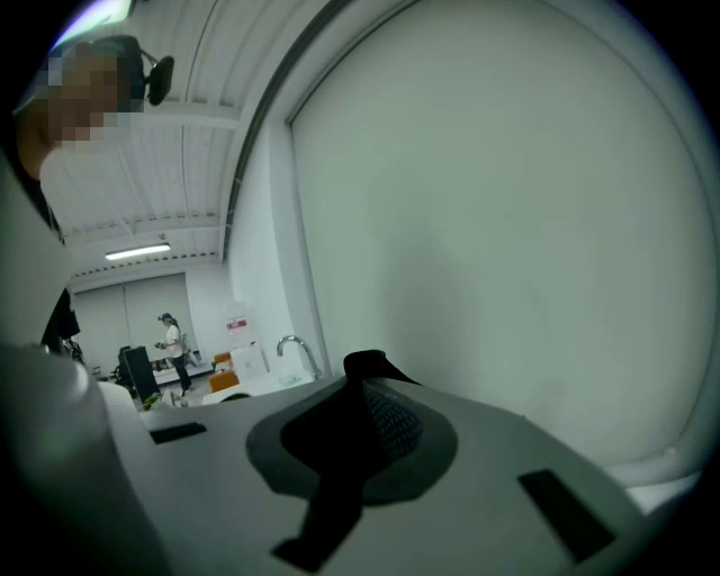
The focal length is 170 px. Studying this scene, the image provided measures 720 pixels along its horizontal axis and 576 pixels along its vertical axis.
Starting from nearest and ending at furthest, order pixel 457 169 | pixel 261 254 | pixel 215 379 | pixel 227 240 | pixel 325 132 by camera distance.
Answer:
1. pixel 457 169
2. pixel 325 132
3. pixel 261 254
4. pixel 215 379
5. pixel 227 240

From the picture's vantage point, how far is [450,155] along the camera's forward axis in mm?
352

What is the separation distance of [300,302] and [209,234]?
3.30 metres

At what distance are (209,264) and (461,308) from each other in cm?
492.1

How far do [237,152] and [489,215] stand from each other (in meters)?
1.98

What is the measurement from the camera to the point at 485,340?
1.177 ft

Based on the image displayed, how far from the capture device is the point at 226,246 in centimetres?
304.4

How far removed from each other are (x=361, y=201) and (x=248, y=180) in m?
1.43

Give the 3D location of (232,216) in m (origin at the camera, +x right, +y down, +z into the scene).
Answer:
(-1.976, -1.107, 2.158)

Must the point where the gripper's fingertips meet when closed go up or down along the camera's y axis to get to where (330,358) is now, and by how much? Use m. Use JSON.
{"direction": "down", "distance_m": 0.321}

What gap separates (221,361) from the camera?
7.680 feet

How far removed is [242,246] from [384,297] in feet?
5.73

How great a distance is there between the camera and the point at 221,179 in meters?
1.51

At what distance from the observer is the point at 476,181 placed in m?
0.33

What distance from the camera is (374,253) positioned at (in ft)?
1.87

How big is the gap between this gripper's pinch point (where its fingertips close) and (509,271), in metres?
0.41

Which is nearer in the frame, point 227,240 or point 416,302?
point 416,302

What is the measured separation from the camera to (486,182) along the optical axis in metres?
0.31

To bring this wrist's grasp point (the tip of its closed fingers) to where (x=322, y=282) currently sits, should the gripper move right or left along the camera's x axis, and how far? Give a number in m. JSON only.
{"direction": "left", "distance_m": 0.175}

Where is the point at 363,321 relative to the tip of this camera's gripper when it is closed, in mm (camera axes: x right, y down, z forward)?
(23, 75, 534)

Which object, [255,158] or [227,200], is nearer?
[255,158]

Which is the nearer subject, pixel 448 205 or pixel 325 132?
pixel 448 205

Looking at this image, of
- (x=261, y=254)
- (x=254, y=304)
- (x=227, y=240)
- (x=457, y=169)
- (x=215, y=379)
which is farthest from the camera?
(x=227, y=240)

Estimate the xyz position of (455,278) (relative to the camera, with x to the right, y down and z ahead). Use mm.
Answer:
(244, -24, 401)

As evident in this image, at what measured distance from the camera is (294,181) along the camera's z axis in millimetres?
896

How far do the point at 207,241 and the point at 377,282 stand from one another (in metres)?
4.01

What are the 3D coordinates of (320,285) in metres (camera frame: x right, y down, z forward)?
(-0.197, -0.013, 0.830)
